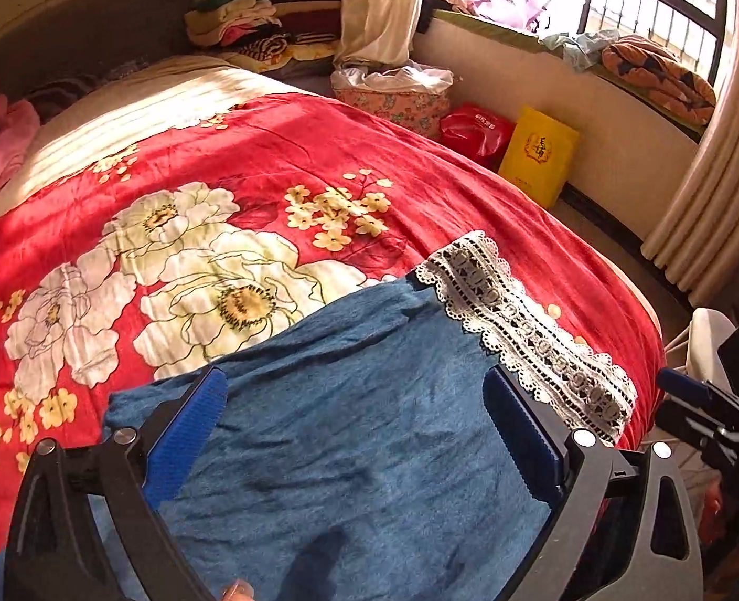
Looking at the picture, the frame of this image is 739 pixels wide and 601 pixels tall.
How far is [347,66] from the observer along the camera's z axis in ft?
4.084

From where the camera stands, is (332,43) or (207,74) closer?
(207,74)

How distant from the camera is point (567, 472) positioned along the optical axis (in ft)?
0.198

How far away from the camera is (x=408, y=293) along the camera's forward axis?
0.221 metres

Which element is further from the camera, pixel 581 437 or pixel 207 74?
pixel 207 74

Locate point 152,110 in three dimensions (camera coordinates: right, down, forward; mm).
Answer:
(-501, -436, 527)

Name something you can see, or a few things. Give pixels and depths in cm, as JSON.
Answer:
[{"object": "pants", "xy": [354, 420], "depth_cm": 17.1}, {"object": "bed", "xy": [248, 147], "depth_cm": 37.4}]

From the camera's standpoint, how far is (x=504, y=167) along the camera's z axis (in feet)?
4.149

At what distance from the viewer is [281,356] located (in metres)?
0.182

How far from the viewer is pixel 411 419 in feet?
0.574

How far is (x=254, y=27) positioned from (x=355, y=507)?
65.99 inches

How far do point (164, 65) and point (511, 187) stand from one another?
1.512 meters

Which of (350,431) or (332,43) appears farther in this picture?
(332,43)

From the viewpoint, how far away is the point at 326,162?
35.0 cm

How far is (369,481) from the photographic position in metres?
0.150

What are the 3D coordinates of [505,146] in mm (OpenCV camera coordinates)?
(631, -692, 1264)

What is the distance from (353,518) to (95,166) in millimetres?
581

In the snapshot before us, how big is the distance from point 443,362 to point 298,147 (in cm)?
32.4
